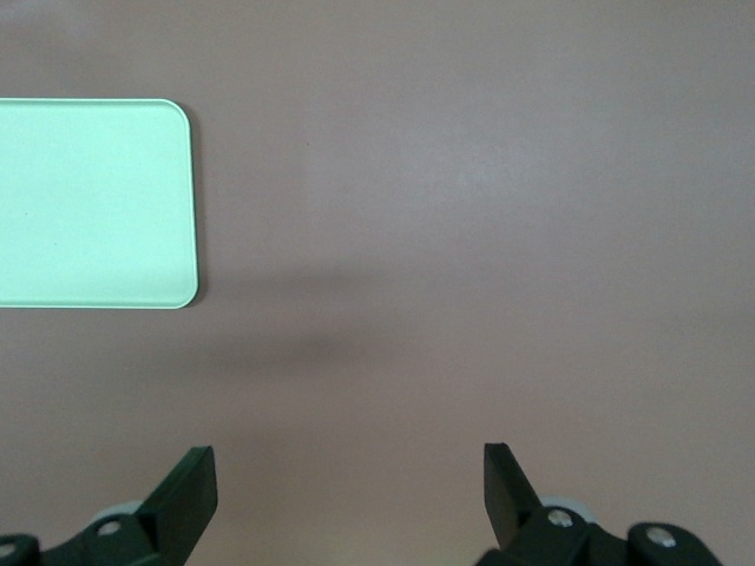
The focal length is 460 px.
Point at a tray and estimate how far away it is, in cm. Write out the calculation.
Location: (98, 193)
Opposite edges: (99, 99), (99, 307)
Span in the image = 307 - 99 = 208 px
Physical span ≈ 26.8 cm
Distance from the camera = focal length × physical span / span in the image = 460 × 26.8 / 208 = 59.3 cm
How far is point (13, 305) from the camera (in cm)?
61.4
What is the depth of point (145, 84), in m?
0.568
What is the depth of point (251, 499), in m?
0.654
